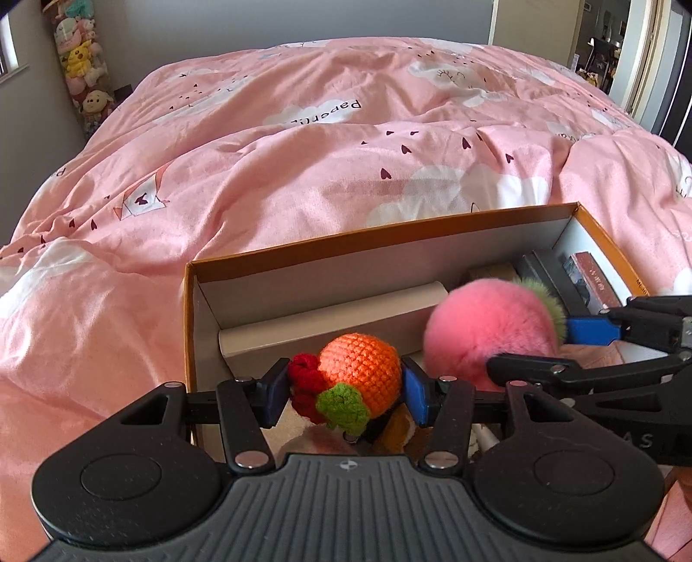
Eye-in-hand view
Please report the distance between the lens and the white inner carton located at <333, 315>. (in inches) Answer in JSON.
Answer: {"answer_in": 8.0}
Where along the depth axis is the spot at <381, 91>, counting from the camera (inches)? Answer in JSON.
Answer: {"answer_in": 19.8}
Tell me the distance between the camera and the crocheted orange fruit charm located at <358, 368>. (in inches) Answer in JSON.
Answer: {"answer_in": 5.1}
what depth is the pink duvet located at <302, 164> at
(in inches) Answer in JSON.
Answer: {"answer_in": 13.0}
How much distance lies between the white inner carton located at <333, 315> and the spot at <381, 91>, point to point (inches)? Answer in JSON.
Answer: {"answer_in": 19.0}
I'm trying to tell which is farther from the camera, the spot at <98, 185> or the spot at <332, 22>. Answer in JSON.
Answer: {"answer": "spot at <332, 22>"}
Please report the distance between the lens and the spot at <450, 372>. (in inches) Answer in JSON.
Answer: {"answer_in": 6.6}
Are the camera and the spot at <280, 172> less than 9 inches apart? Answer in JSON.
Answer: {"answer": false}
